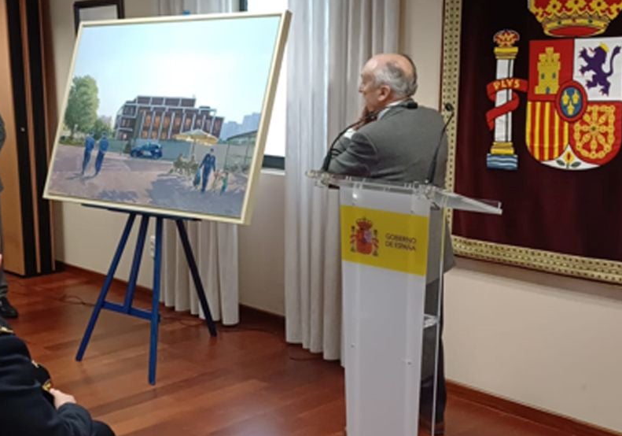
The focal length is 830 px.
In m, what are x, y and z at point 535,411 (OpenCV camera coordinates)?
(0.97, 0.84, 3.67)

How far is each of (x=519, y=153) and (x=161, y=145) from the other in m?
1.76

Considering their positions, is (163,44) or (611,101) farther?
(163,44)

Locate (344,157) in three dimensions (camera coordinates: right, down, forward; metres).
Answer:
(0.13, -0.24, 3.28)

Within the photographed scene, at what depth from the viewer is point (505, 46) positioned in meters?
3.58

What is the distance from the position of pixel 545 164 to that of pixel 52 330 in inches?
120

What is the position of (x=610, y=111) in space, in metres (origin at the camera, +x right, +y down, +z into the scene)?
(1.15, -0.41, 3.29)

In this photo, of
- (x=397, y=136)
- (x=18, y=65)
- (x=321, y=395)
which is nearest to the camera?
(x=397, y=136)

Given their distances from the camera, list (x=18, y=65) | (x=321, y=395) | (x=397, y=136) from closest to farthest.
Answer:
(x=397, y=136) < (x=321, y=395) < (x=18, y=65)

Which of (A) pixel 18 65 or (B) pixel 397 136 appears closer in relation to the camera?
(B) pixel 397 136

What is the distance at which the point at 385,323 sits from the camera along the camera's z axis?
2.64 m

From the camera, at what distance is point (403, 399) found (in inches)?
104

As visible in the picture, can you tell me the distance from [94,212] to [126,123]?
1869 mm

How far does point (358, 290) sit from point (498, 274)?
4.08ft

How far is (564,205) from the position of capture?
3462mm

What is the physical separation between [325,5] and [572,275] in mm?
1830

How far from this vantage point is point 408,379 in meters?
2.61

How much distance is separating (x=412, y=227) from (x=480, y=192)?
4.22 feet

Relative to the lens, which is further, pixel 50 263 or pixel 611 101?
pixel 50 263

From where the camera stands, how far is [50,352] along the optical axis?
454 centimetres

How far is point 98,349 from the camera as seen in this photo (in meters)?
4.58

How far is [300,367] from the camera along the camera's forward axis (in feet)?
14.2

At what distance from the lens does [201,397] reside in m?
3.91
